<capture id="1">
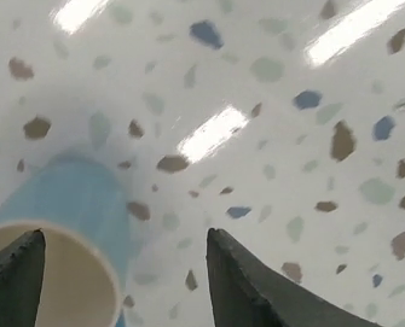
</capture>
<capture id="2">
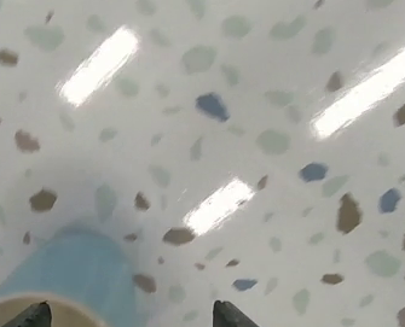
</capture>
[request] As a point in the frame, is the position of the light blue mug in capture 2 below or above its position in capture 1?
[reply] below
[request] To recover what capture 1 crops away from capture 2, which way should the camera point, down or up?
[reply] up
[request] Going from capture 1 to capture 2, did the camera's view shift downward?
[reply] no
